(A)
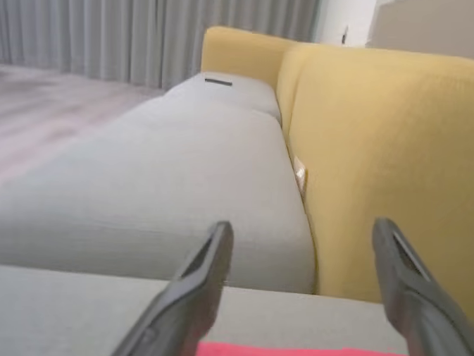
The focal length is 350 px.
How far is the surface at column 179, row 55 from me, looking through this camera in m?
The camera is separated from the surface at column 179, row 55 by 3.68 metres.
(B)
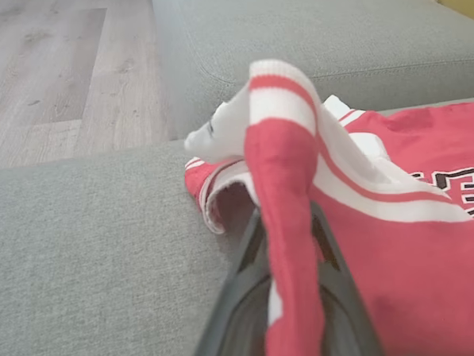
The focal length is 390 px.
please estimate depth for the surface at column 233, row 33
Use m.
The camera is separated from the surface at column 233, row 33 by 0.60 metres.
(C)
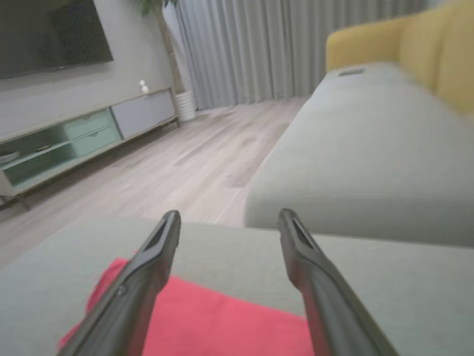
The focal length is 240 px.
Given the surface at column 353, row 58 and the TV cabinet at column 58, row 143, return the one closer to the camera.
Comparing the surface at column 353, row 58 with the TV cabinet at column 58, row 143, the nearer to the camera is the TV cabinet at column 58, row 143.
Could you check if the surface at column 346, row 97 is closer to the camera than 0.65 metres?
No.
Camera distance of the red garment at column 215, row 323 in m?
The photo places the red garment at column 215, row 323 at a depth of 0.19 metres.
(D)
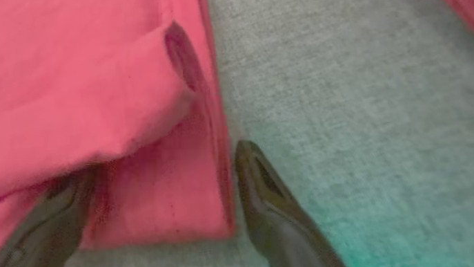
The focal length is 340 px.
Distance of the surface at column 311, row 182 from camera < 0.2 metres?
Yes.
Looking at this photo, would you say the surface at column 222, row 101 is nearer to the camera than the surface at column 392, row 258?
No.
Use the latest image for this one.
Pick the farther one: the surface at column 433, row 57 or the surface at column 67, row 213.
Of the surface at column 433, row 57 and the surface at column 67, row 213, the camera is farther from the surface at column 433, row 57.
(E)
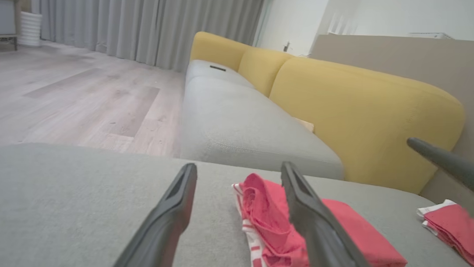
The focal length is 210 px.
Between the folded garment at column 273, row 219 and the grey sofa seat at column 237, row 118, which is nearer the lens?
Of the folded garment at column 273, row 219 and the grey sofa seat at column 237, row 118, the one nearer the lens is the folded garment.
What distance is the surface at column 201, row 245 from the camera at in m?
The z-distance from the camera to the surface at column 201, row 245 is 0.24 metres.
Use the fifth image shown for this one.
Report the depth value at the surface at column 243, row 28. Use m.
The camera is separated from the surface at column 243, row 28 by 3.59 metres.
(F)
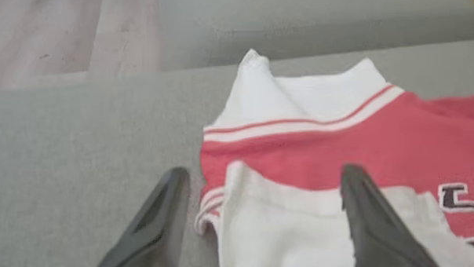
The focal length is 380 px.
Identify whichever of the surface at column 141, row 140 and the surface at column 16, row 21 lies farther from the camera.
Checking the surface at column 141, row 140 against the surface at column 16, row 21, the farther from the camera turns out to be the surface at column 16, row 21.
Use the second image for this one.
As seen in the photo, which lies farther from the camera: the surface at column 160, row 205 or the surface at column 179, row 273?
As for the surface at column 160, row 205 and the surface at column 179, row 273, the farther away is the surface at column 160, row 205.
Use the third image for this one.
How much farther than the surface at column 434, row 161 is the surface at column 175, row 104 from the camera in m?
The depth of the surface at column 175, row 104 exceeds that of the surface at column 434, row 161 by 2.65 metres.
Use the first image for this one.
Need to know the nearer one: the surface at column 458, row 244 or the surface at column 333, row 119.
When the surface at column 458, row 244 and the surface at column 333, row 119 are compared by distance to the camera, the closer is the surface at column 458, row 244.
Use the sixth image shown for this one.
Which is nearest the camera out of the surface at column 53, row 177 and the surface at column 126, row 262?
Between the surface at column 126, row 262 and the surface at column 53, row 177, the nearer to the camera turns out to be the surface at column 126, row 262.
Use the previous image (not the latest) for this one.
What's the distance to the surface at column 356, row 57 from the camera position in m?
Measured from the camera, the surface at column 356, row 57 is 1.38 metres away.
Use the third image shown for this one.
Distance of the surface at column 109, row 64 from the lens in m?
Along the camera's viewing axis, the surface at column 109, row 64 is 2.58 metres out.
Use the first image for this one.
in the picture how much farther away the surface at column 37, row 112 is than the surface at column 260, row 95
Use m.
The additional distance from the camera to the surface at column 37, row 112, beyond the surface at column 260, row 95, is 0.34 metres.
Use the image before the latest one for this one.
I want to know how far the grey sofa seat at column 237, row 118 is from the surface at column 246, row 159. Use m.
The straight-line distance between the grey sofa seat at column 237, row 118 and the surface at column 246, row 159 is 0.20 metres.
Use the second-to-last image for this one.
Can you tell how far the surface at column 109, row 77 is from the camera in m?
The photo places the surface at column 109, row 77 at a depth of 2.19 metres.
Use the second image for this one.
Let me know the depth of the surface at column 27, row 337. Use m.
The depth of the surface at column 27, row 337 is 0.18 metres.
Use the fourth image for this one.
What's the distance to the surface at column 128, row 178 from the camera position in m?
The photo places the surface at column 128, row 178 at a depth of 0.09 metres.
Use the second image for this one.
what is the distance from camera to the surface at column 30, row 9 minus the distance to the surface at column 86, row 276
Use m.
From the viewpoint, the surface at column 30, row 9 is farther than the surface at column 86, row 276 by approximately 1.94 metres.
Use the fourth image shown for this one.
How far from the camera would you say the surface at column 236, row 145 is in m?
Looking through the camera, the surface at column 236, row 145 is about 0.10 metres away.
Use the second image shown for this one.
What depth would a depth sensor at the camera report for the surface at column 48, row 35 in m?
The surface at column 48, row 35 is at a depth of 1.77 metres.
